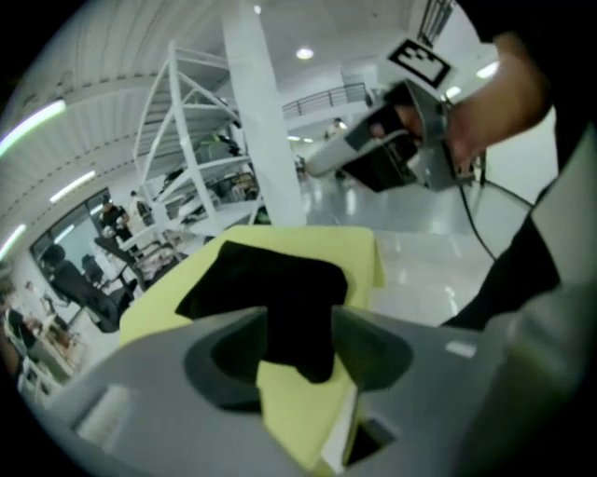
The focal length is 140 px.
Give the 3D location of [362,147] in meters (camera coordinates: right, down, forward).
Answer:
(0.056, -0.083, 0.108)

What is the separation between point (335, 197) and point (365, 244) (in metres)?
1.951

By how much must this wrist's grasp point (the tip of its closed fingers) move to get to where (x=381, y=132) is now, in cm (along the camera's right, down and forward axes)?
(6.5, -15.0, -1.1)

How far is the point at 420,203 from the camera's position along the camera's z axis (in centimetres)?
140.3

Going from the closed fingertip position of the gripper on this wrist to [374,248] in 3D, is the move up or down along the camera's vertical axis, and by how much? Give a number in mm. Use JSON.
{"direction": "up", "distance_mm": 30}

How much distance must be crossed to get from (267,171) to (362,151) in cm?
99.6

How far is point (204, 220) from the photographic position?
1191 millimetres

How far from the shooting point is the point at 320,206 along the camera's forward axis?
1.905 m

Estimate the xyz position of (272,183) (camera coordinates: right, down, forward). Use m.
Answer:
(-0.206, -0.422, 1.003)

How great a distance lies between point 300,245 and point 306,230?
7.8 centimetres

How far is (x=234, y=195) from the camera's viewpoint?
3.789 metres

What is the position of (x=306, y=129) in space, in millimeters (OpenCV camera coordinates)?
(264, -4786, 5235)

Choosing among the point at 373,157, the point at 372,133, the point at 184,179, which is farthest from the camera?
the point at 184,179

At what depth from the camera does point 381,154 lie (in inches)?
4.89

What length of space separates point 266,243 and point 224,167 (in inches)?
38.81

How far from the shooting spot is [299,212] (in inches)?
49.16

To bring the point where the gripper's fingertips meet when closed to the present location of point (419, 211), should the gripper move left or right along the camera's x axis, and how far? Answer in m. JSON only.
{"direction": "right", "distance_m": 1.322}

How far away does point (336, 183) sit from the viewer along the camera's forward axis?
288.8 cm

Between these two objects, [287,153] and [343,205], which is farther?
[343,205]

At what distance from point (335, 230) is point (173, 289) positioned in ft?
1.743

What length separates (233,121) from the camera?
978 millimetres

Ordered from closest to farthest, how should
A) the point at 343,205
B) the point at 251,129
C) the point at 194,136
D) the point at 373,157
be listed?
the point at 373,157 → the point at 251,129 → the point at 194,136 → the point at 343,205

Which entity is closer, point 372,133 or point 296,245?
point 372,133

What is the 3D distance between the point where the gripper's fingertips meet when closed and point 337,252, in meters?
0.236

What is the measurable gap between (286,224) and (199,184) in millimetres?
706

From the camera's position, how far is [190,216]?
1126mm

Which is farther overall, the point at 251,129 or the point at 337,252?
the point at 251,129
